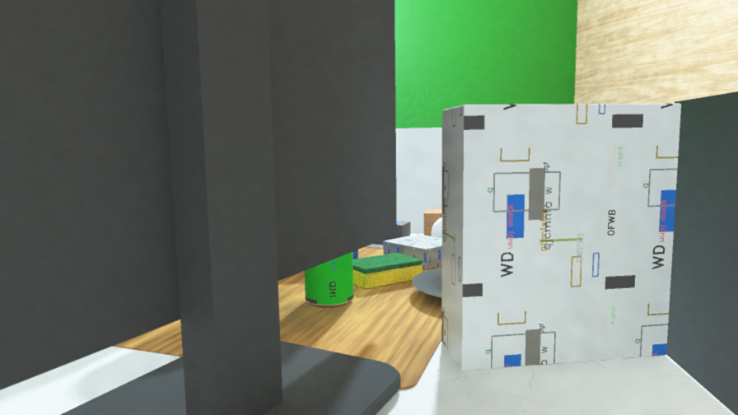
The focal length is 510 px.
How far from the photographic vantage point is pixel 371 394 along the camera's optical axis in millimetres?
333

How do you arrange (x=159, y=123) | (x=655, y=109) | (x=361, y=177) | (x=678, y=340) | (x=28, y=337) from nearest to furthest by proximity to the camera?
(x=28, y=337)
(x=159, y=123)
(x=655, y=109)
(x=361, y=177)
(x=678, y=340)

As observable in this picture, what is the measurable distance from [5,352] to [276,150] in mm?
194

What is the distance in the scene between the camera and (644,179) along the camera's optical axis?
391mm

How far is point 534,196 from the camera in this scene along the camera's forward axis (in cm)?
38.1

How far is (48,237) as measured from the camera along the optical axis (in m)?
0.217

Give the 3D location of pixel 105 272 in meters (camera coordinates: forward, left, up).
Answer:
(0.241, 0.125, -0.031)

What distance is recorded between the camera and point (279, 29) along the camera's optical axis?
34.9 centimetres

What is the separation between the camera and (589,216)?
388mm

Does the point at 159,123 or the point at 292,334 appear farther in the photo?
the point at 292,334

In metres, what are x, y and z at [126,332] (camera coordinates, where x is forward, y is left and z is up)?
(0.253, 0.120, -0.062)

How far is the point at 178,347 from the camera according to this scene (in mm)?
442

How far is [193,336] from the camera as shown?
27.7 cm

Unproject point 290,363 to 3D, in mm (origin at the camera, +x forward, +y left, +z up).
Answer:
(381, 59, -117)

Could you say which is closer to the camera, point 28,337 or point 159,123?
point 28,337

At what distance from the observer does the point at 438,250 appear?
708 mm

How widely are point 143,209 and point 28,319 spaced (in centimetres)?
7.1

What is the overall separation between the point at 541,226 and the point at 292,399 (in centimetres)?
21.7

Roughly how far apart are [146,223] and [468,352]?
0.822 ft

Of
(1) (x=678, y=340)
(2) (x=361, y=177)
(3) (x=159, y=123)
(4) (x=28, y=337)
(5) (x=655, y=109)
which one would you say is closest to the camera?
(4) (x=28, y=337)

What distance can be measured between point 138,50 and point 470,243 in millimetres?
250

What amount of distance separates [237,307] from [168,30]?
0.151 meters

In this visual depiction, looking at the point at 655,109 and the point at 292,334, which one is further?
the point at 292,334
